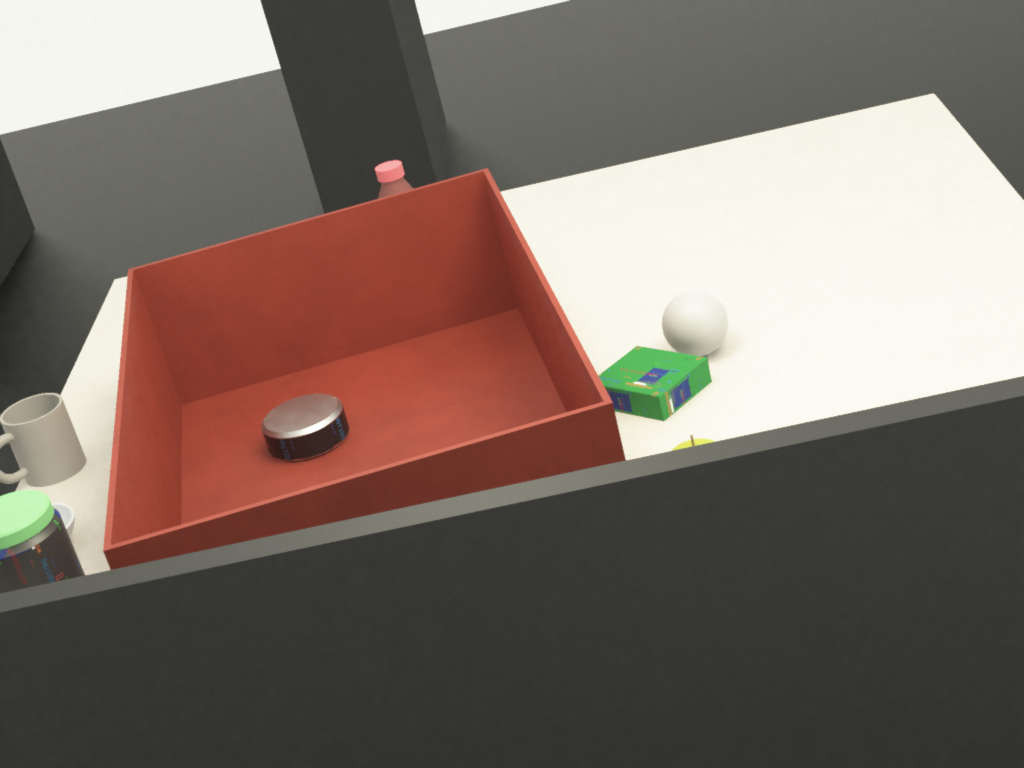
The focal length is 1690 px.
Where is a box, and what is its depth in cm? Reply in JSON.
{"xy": [654, 381], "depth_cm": 161.1}
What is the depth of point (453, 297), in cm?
187.5
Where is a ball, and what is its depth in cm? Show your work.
Position in the image: (695, 323)
Endpoints: (662, 323), (728, 323)
Apparent size = 728 - 662 = 66 px
Physical size: about 6.5 cm
Distance = focal length * physical size / apparent size = 1690 * 6.5 / 66 = 166.4 cm
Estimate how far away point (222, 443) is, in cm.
176.4
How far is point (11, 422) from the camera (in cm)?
178.9
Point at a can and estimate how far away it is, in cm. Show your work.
Position in the image: (305, 427)
Endpoints: (265, 441), (345, 414)
Apparent size = sqrt((345 - 265)^2 + (441 - 414)^2) = 84 px
Physical size: about 8.3 cm
Distance = focal length * physical size / apparent size = 1690 * 8.3 / 84 = 167.0 cm
